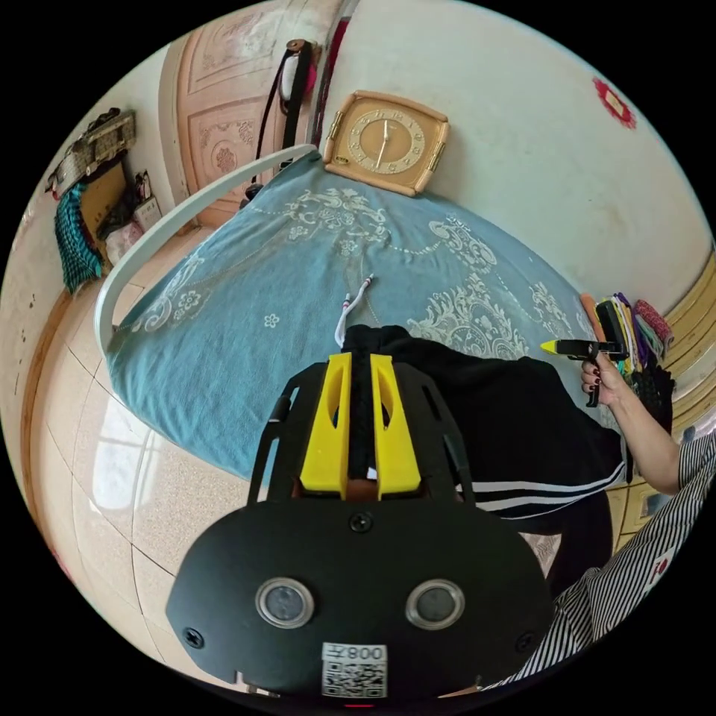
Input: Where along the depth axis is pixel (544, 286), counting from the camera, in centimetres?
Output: I'd say 67.9 cm.
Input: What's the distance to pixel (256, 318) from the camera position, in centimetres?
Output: 33.0 cm or so.
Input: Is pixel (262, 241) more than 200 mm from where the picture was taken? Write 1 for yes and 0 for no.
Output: 1
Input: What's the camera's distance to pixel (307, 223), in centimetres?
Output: Looks like 46.8 cm.
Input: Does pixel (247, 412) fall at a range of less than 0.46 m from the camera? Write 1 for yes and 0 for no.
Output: 1
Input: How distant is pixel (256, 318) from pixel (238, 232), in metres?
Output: ~0.287 m
